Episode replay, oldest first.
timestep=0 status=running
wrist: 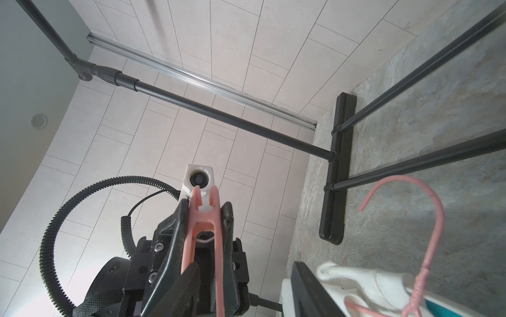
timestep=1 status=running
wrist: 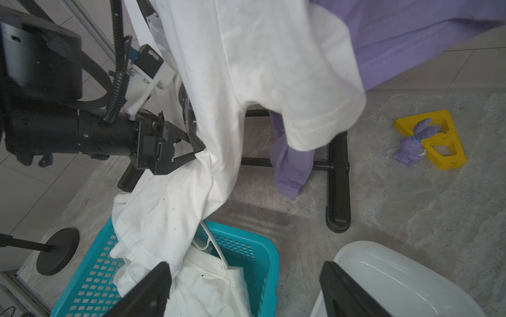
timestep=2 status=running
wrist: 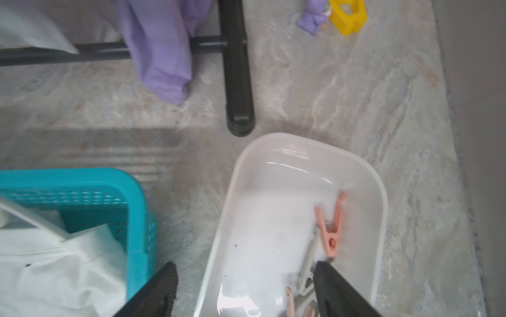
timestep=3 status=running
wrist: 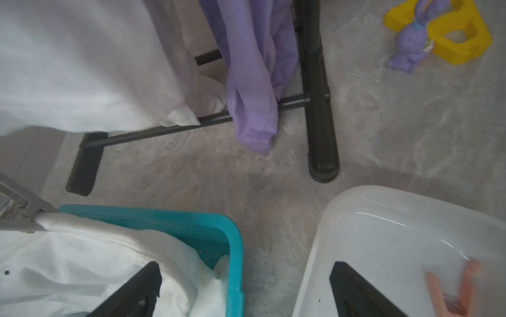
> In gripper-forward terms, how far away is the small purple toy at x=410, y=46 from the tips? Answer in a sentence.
The small purple toy at x=410, y=46 is 21.0 centimetres ahead.
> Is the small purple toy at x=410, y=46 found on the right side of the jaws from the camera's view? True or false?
true
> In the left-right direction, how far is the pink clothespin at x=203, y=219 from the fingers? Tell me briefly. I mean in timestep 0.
Maybe 2.8 centimetres to the left.
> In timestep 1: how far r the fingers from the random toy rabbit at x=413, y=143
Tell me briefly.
39.5 centimetres, roughly.
